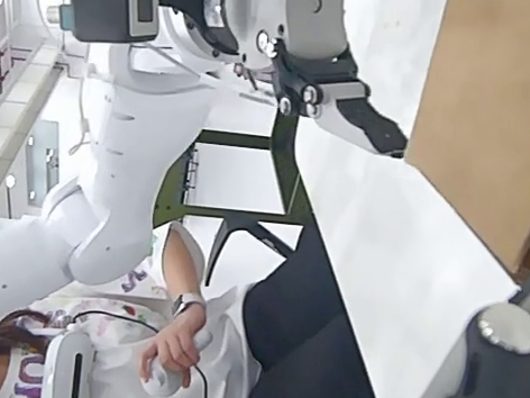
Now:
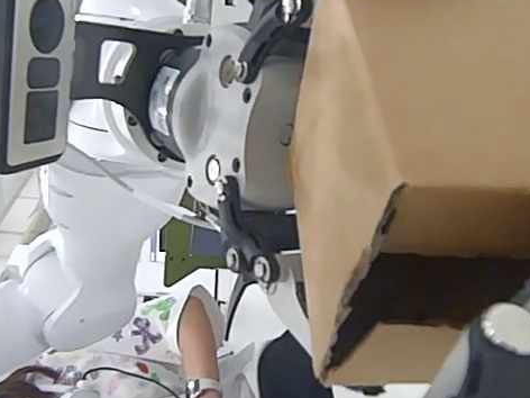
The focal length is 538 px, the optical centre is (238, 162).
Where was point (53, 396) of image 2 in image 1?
[45, 338]
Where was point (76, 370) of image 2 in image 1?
[66, 314]
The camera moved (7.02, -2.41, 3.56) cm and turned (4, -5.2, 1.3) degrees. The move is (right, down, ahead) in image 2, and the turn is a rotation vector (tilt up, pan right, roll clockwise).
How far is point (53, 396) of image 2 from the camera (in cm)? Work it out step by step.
In image 1: (45, 338)
Lens distortion: too large to triangulate
Depth: about 91.9 cm
